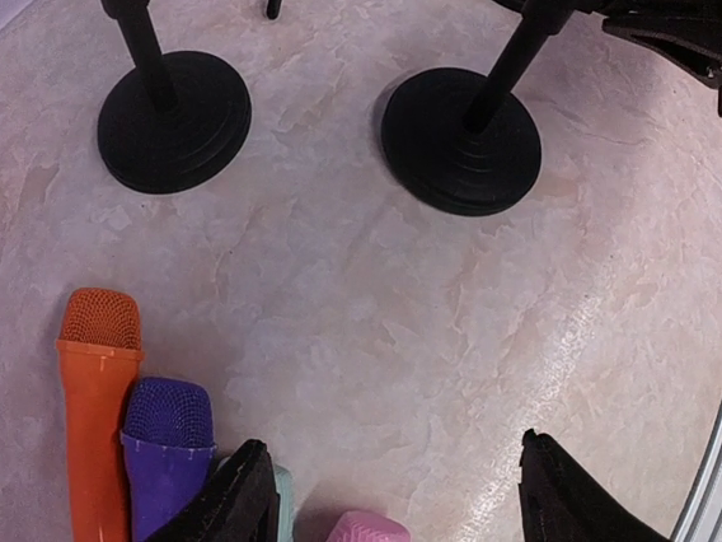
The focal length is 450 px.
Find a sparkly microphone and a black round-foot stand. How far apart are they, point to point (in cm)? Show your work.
Sparkly microphone: at (167, 437), depth ≈ 17.1 cm
Black round-foot stand: at (463, 172), depth ≈ 27.8 cm
Gap in the image plane ≈ 19.6 cm
Depth gap = 27.8 − 17.1 = 10.7 cm
Distance = √(gap in the image plane² + depth gap²) = √(19.6² + 10.7²) = 22.3 cm
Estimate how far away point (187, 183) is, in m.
0.257
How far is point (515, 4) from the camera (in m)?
0.365
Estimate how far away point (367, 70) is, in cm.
31.5
